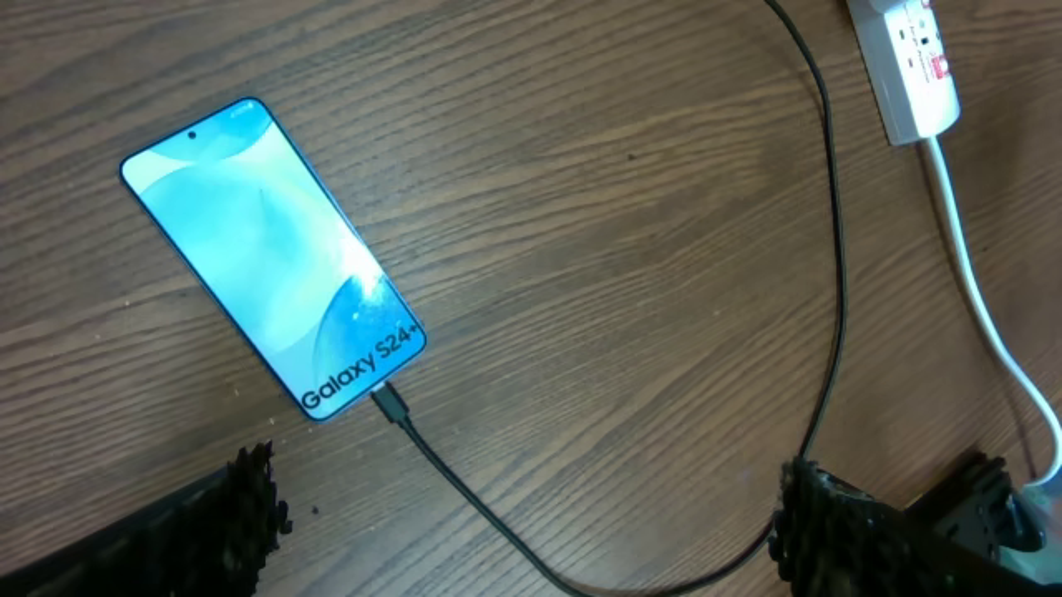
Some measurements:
[request] Could you tell me the width of the phone? Answer in a sentence.
[reply] In reality, the phone is 7.6 cm wide.
[request] Find the distance between the phone and the camera. Answer in a sentence.
[reply] The image puts the phone at a depth of 26.4 cm.
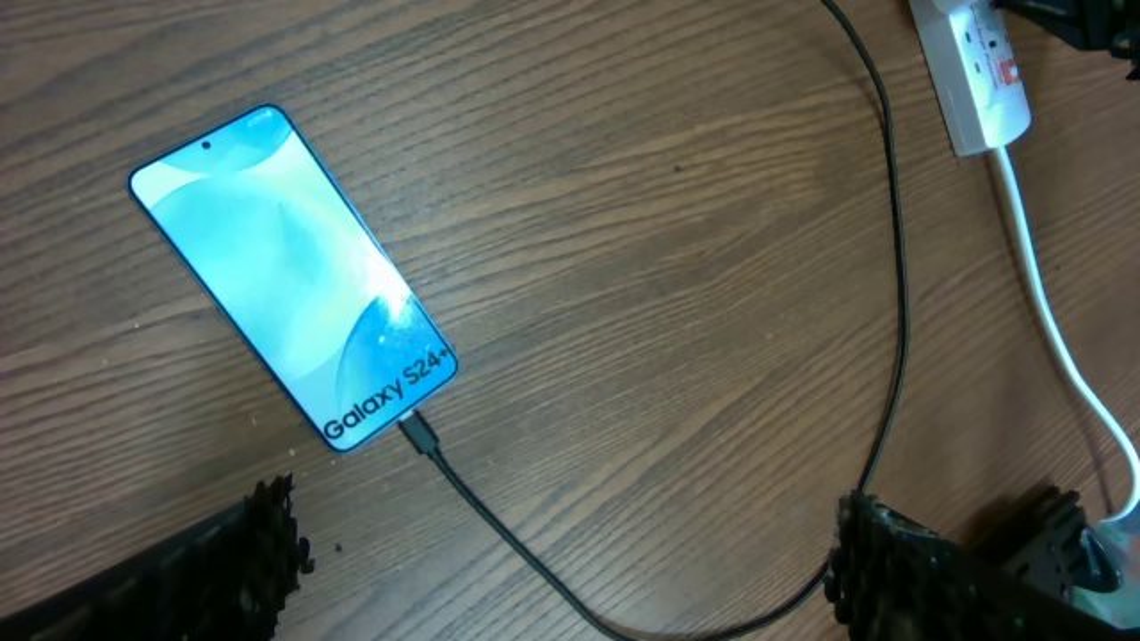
[request] Find the distance between the white plug near 964,34 and the camera. Answer in a sentence.
[reply] The image puts the white plug near 964,34 at a depth of 40.7 cm.
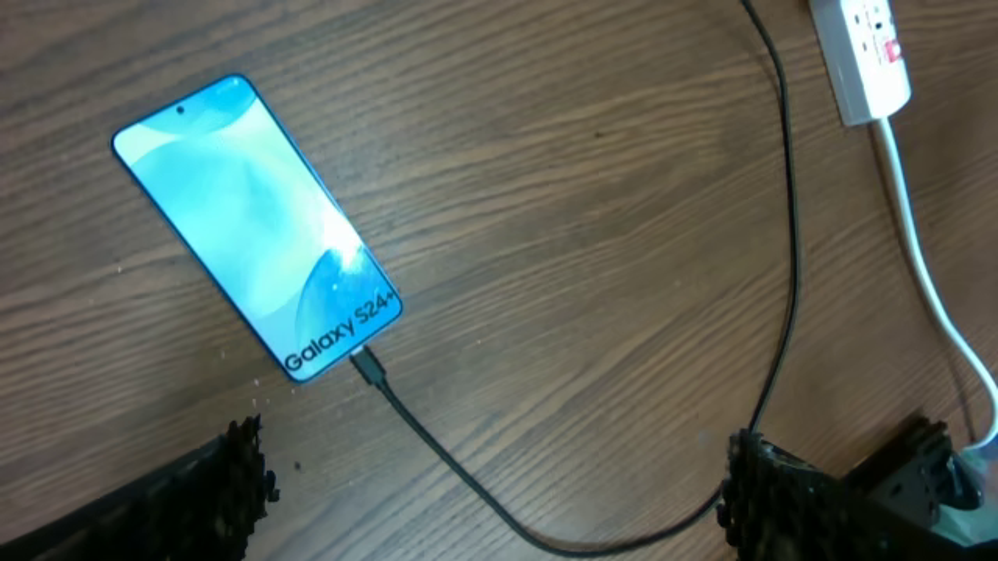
[request] Find the distance between the phone and the camera. Answer in a sentence.
[reply] The image puts the phone at a depth of 26.1 cm.
